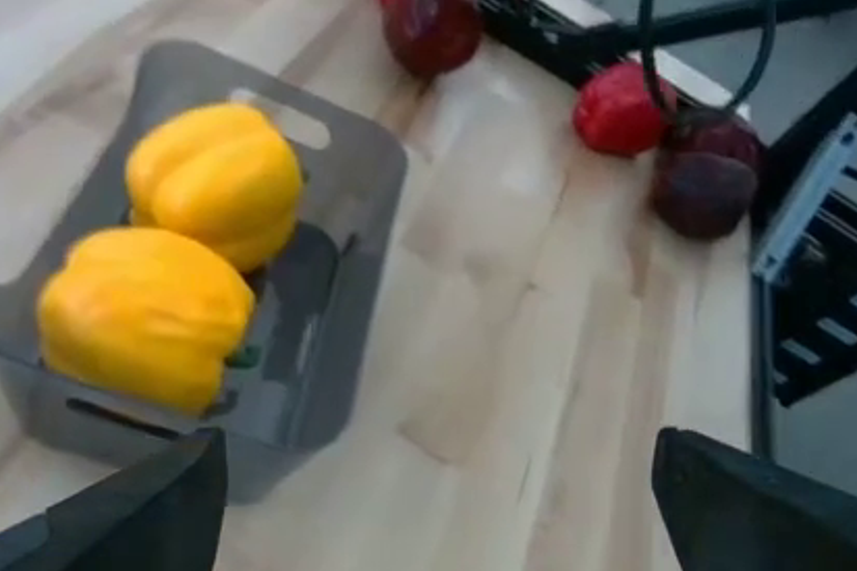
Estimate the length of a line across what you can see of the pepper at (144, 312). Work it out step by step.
True size ≈ 7.6 cm
Edge pixels: (49, 281), (238, 344)
Size in pixels = √((238 - 49)² + (344 - 281)²) = 199 px
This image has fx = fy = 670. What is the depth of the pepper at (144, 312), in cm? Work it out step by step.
Distance from the camera = focal length × true size / size in pixels = 670 × 7.6 / 199 = 25.6 cm
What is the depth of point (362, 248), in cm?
35.8
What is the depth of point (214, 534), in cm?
10.0
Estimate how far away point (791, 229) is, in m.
0.581
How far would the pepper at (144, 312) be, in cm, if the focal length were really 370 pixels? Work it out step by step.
Distance from the camera = focal length × true size / size in pixels = 370 × 7.6 / 199 = 14.1 cm
